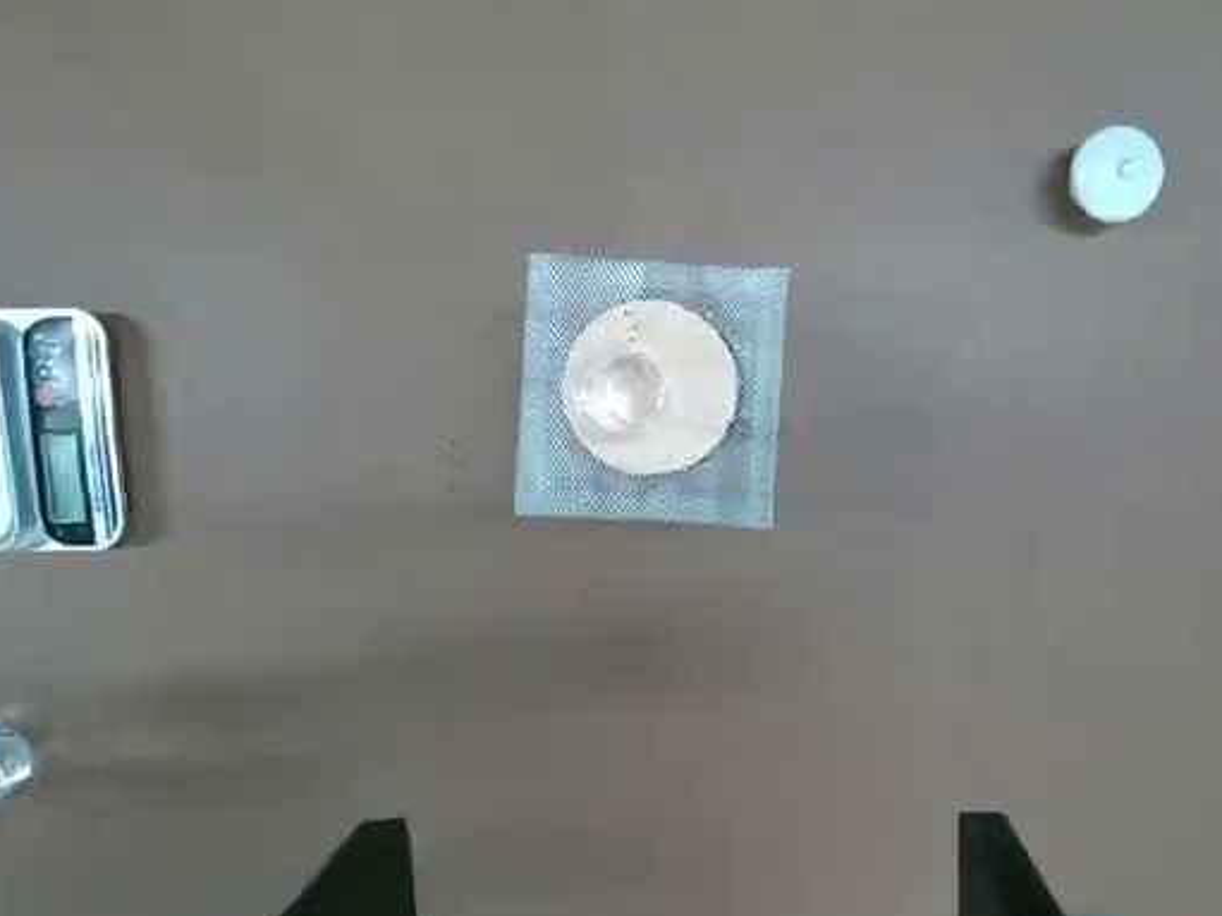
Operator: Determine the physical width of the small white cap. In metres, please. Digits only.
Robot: 0.054
